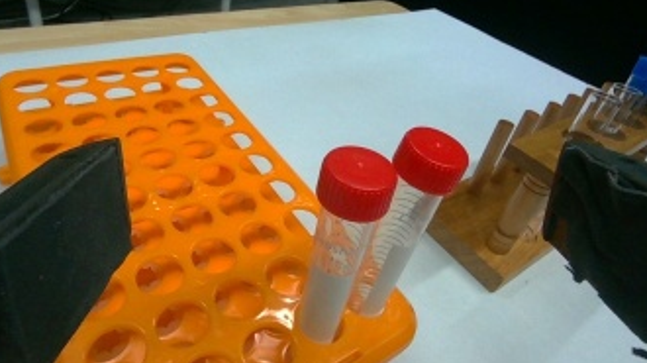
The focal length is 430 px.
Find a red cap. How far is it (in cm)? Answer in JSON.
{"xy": [357, 175], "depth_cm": 10.9}
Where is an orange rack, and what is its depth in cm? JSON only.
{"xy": [193, 311], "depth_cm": 15.7}
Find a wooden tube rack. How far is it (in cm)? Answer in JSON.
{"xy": [522, 154], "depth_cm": 21.0}
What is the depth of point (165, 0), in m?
2.086
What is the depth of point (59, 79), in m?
0.260
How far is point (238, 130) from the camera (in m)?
0.247
